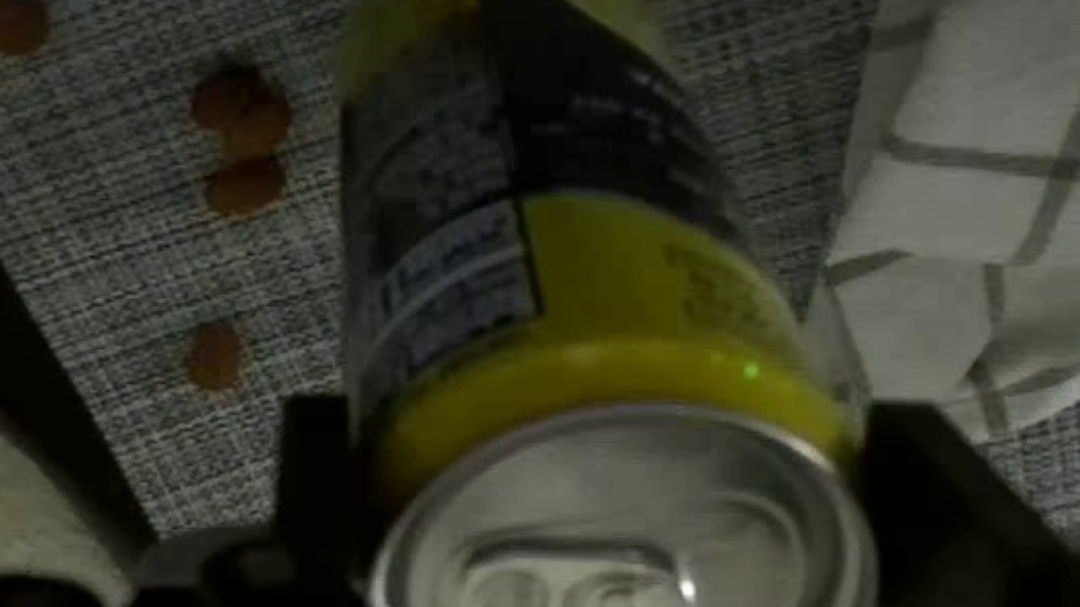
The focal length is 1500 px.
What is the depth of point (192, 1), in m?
0.292
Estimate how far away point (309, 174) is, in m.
0.316
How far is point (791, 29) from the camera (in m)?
0.293
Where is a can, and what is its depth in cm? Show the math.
Pixel: (605, 422)
Edges: (345, 382), (794, 318)
Apparent size = sqrt((794 - 345)^2 + (382 - 318)^2) = 454 px
True size: about 4.7 cm
Distance = focal length * true size / apparent size = 1500 * 4.7 / 454 = 15.5 cm
